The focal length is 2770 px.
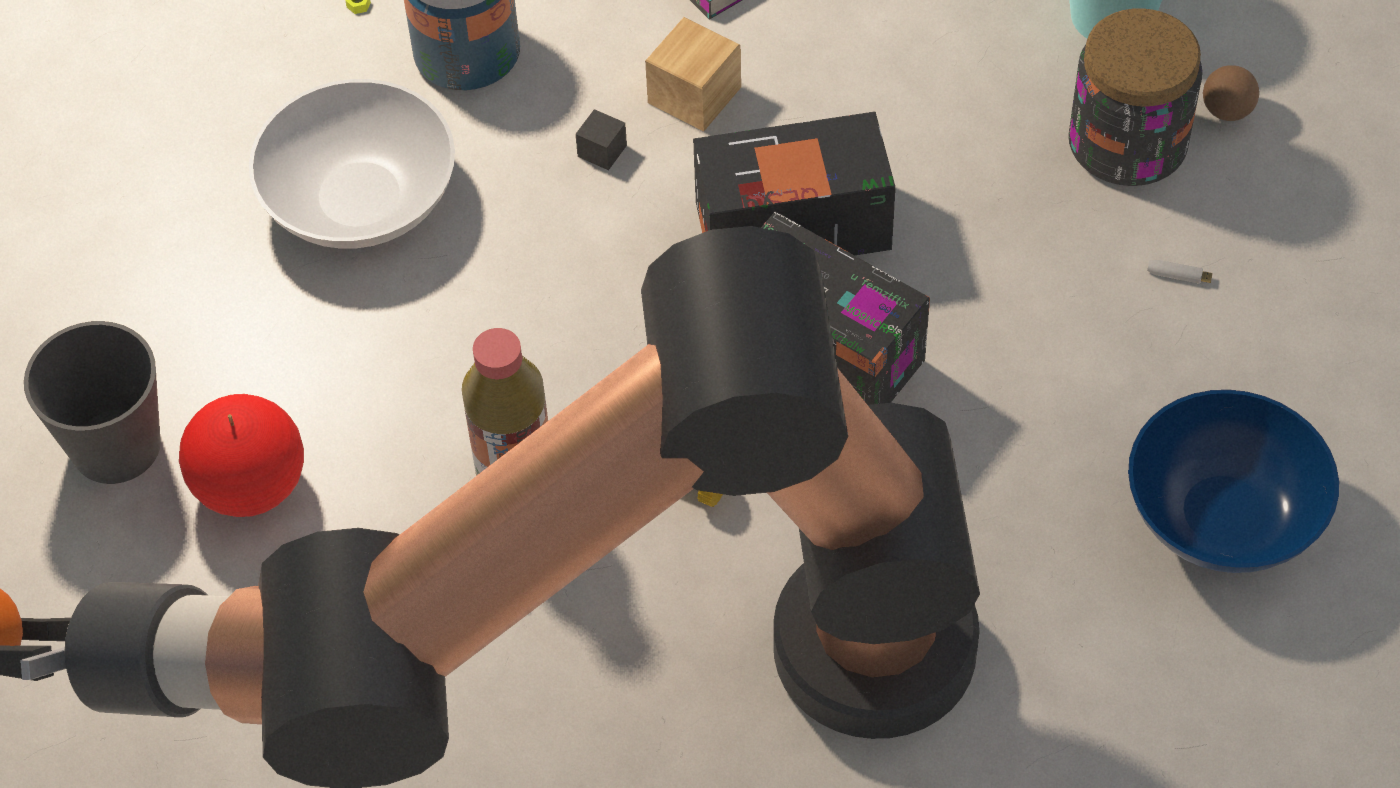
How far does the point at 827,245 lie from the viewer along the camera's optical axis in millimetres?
1844

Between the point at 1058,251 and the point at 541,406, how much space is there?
405 millimetres

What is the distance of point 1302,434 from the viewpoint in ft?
5.90

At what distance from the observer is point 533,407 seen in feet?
5.73

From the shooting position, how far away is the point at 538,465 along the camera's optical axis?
145.2 cm

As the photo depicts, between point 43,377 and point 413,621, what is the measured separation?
0.47 m

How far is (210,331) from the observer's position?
1909mm

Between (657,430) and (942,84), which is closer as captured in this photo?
(657,430)

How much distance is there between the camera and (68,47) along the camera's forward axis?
80.87 inches

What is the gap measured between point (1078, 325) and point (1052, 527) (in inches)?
6.41

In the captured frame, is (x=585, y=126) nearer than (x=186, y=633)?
No

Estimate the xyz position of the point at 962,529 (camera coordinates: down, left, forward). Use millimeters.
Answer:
(78, -152, 1599)

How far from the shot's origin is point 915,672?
1.71 metres

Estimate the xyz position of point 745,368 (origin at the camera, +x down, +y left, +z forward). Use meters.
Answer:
(-0.013, -0.023, 1.412)

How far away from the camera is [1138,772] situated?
1.71 m

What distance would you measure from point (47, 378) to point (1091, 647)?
0.70 meters
